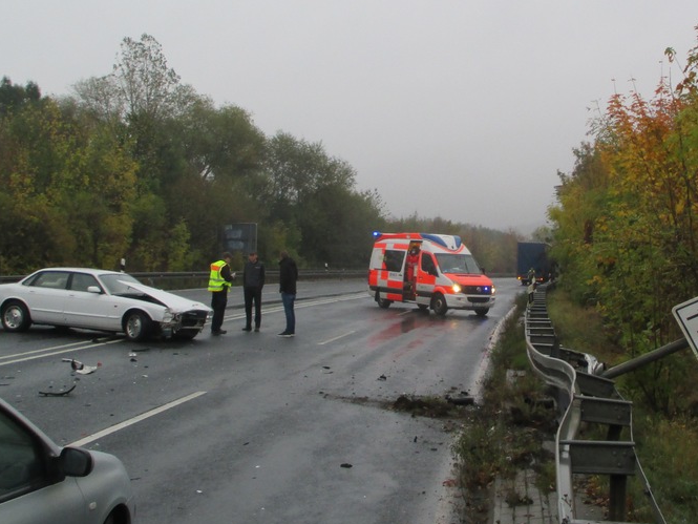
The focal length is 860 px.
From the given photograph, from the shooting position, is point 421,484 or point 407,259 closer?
point 421,484

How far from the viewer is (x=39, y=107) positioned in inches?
2676

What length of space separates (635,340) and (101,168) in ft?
135

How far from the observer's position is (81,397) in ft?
39.4

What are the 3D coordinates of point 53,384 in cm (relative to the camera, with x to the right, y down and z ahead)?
(-415, 171, 1276)

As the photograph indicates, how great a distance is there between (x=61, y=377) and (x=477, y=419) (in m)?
6.38

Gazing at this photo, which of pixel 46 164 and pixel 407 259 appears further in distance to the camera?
pixel 46 164

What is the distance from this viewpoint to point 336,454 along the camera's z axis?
938cm

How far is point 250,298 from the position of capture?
72.3ft

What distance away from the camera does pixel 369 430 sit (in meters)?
10.7

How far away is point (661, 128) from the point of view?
34.5 ft

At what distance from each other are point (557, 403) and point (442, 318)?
61.8 ft

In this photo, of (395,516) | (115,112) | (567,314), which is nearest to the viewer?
(395,516)

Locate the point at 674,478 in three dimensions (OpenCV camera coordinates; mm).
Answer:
(2613, 1732, 6848)

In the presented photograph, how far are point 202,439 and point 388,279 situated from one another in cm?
2169

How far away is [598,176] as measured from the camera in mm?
31321

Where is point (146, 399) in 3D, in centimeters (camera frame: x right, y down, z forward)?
(-270, 183, 1206)

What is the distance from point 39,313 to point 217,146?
5766 cm

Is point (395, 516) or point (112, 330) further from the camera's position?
point (112, 330)

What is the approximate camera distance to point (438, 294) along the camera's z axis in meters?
29.2

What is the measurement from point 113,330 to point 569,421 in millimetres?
14304

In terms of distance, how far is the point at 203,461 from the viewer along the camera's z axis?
8892 millimetres

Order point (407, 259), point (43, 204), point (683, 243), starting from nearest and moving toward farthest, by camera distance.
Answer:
1. point (683, 243)
2. point (407, 259)
3. point (43, 204)
